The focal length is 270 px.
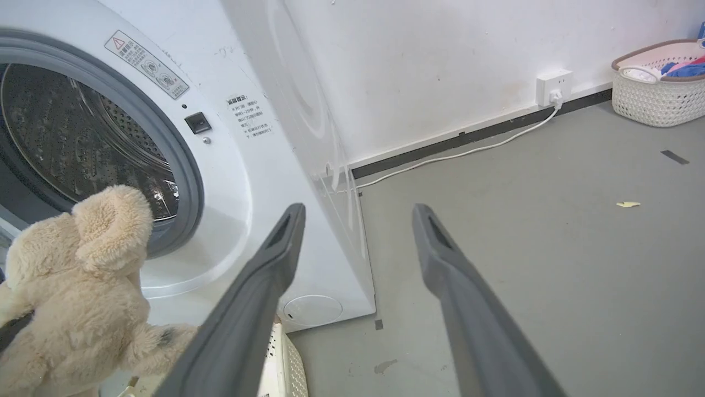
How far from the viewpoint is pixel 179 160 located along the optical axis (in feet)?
1.115

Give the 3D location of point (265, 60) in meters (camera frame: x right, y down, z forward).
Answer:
(-0.096, -0.154, 0.309)

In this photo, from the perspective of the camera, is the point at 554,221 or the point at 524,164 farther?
the point at 524,164

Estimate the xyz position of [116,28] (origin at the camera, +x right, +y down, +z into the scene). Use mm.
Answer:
(-228, -163, 253)

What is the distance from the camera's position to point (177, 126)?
31.7 cm

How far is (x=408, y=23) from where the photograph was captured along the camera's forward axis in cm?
71.0

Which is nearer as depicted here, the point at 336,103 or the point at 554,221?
the point at 554,221

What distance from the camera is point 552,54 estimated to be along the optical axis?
0.788 metres

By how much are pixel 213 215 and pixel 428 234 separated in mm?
380

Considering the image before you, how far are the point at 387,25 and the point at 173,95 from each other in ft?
2.014

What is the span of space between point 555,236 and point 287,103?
620 mm

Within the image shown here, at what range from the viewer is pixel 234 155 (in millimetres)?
340

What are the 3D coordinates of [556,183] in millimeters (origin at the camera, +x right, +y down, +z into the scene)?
(537, -32, 689)

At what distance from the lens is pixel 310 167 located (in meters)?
0.362

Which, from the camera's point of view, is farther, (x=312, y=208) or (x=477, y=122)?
(x=477, y=122)

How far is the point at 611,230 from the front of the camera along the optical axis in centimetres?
55.0

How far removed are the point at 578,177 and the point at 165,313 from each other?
0.997m

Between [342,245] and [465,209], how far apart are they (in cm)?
44.1

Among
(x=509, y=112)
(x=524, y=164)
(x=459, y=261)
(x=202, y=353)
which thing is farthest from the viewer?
(x=509, y=112)

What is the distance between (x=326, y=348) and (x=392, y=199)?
0.463 metres

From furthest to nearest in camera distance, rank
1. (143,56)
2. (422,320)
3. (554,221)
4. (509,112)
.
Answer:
(509,112), (554,221), (422,320), (143,56)

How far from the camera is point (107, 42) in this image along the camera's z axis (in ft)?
0.851

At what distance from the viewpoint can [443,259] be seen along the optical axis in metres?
0.083
